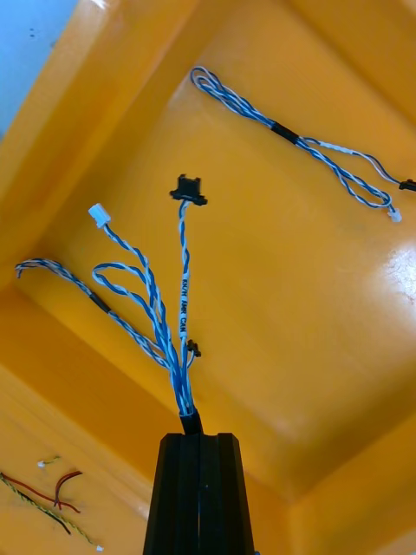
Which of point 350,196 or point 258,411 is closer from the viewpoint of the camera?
point 350,196

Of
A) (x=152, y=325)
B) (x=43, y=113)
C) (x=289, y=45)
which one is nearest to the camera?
(x=43, y=113)

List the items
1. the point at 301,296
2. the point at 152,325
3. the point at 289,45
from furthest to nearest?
the point at 152,325 → the point at 301,296 → the point at 289,45

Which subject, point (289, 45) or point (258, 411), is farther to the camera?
point (258, 411)

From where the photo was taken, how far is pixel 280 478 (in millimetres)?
289

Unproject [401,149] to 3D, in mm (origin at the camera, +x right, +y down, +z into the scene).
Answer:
(124, -79, 209)

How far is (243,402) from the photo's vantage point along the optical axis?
27.2cm

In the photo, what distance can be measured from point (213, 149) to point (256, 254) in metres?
0.076

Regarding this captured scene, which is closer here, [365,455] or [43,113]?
[43,113]

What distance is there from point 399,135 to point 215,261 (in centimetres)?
13.9

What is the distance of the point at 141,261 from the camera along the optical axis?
0.247 m

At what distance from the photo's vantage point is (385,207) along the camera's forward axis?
0.718 ft

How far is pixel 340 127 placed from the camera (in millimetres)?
210

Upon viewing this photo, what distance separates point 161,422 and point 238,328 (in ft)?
0.327

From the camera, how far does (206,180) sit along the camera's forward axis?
0.229m

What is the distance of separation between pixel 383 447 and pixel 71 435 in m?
0.228

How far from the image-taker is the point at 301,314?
0.245 meters

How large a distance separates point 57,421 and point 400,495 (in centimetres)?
23.2

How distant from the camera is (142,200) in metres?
0.239

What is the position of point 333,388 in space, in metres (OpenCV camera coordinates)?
(0.101, 0.084, 0.259)

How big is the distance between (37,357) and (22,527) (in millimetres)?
233

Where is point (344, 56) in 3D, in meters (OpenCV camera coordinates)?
(0.084, -0.129, 0.198)

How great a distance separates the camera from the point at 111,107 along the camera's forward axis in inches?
8.41
